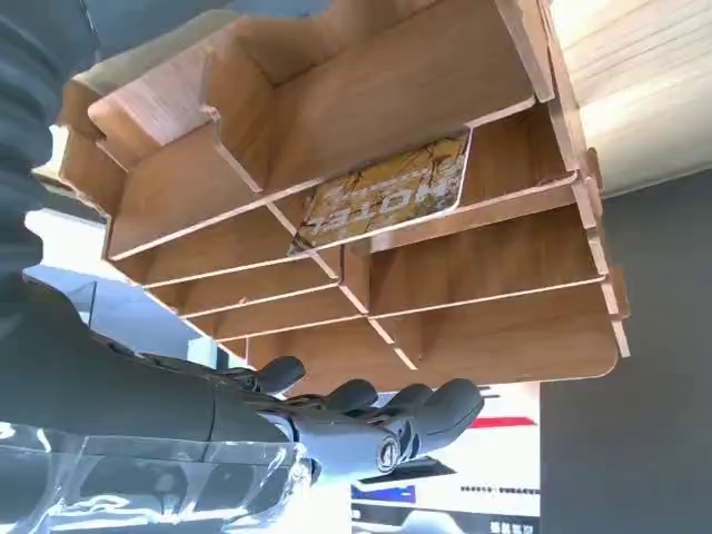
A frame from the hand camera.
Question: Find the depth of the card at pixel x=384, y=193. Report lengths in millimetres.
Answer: 138 millimeters

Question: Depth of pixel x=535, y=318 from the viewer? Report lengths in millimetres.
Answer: 233 millimeters

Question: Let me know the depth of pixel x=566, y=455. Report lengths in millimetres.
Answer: 263 millimeters

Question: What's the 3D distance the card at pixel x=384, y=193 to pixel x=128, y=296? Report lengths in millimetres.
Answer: 3208 millimeters

